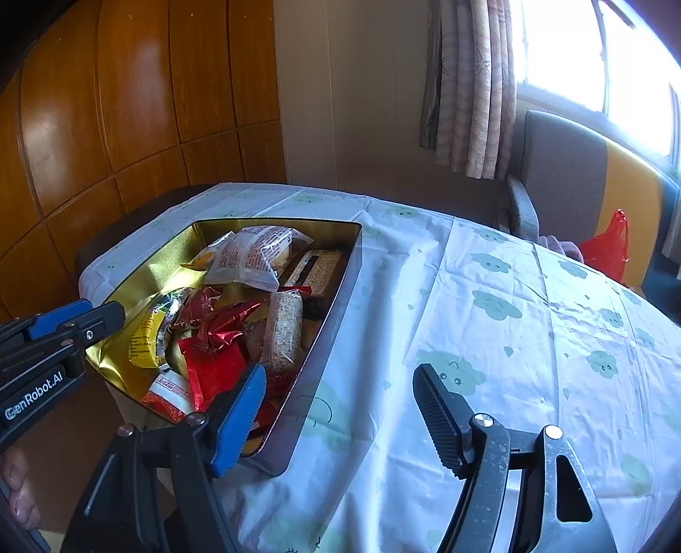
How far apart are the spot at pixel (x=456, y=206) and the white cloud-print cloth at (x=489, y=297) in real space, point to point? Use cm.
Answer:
116.5 centimeters
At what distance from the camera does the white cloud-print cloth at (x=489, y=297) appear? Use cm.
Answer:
28.8 centimeters
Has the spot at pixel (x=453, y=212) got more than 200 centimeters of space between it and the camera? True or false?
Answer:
False
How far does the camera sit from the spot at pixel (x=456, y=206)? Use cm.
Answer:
125.0 centimeters
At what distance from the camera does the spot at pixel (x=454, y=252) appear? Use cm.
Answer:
36.0 centimeters
